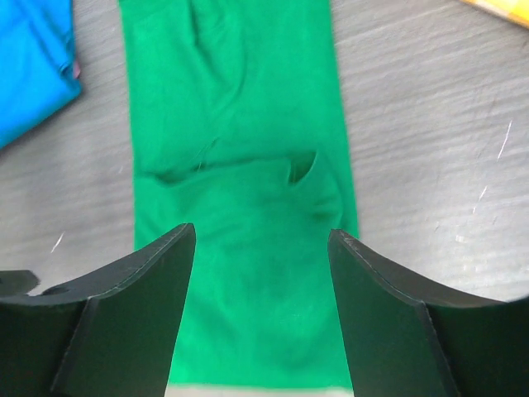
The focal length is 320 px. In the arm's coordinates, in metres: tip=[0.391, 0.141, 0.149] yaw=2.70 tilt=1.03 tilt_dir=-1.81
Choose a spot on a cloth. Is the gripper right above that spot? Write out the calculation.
Cloth: pixel (241, 149)
Going straight down, the gripper lands at: (306, 238)
Error right in the image ≈ -0.057 m
Error up in the image ≈ 0.077 m
Image right, in the arm's axes = (cos(yaw), sin(yaw)) = (cos(2.70), sin(2.70)) = (-0.904, 0.427)
Image up, in the arm's axes = (-sin(yaw), cos(yaw)) = (-0.427, -0.904)
Move = error right × image right + error up × image up = -0.057 × (-0.904, 0.427) + 0.077 × (-0.427, -0.904) = (0.019, -0.094) m
Target = tip + move = (0.391, 0.141) + (0.019, -0.094) = (0.410, 0.047) m
Distance to move = √(0.019² + (-0.094)²) = 0.096 m
Lined up (within 0.02 m)? 0.096 ≥ 0.02, so no
